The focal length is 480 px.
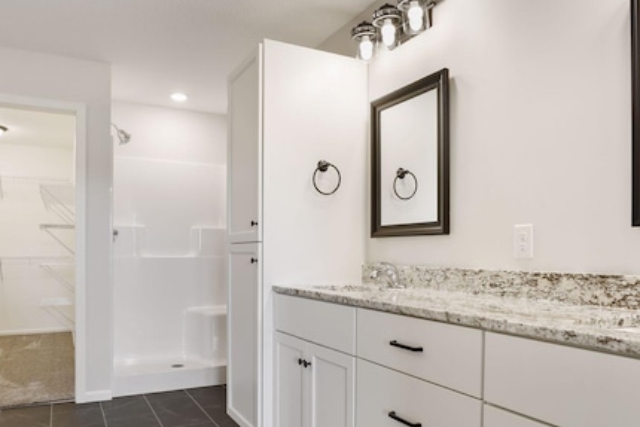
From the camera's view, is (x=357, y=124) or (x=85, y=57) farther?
(x=85, y=57)

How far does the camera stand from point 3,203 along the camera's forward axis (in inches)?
230

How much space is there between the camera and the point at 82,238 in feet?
10.8

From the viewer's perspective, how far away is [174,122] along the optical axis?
462 cm

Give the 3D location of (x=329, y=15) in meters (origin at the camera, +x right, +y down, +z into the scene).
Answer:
(0.06, -1.11, 2.83)

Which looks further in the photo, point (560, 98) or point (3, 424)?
point (3, 424)

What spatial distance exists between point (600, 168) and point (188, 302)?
3571 millimetres

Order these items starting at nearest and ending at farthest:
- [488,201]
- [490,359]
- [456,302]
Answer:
[490,359] → [456,302] → [488,201]

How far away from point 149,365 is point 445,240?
2.94 metres

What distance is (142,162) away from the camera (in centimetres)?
432

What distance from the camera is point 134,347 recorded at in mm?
4067

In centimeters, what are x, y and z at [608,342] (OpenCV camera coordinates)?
(56, 25, 91)

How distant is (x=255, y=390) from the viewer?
7.56 ft

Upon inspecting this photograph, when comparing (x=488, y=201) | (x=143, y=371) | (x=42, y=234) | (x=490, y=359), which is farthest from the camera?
(x=42, y=234)

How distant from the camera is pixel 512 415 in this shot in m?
1.09

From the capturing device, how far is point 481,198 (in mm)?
1893

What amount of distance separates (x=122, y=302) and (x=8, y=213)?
2849 mm

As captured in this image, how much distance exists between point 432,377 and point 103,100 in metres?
3.09

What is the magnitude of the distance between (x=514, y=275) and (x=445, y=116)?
738 millimetres

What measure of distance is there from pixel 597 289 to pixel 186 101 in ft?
12.5

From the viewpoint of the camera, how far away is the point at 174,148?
4579mm

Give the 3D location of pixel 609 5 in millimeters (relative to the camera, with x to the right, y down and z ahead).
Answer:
(874, -623, 1512)
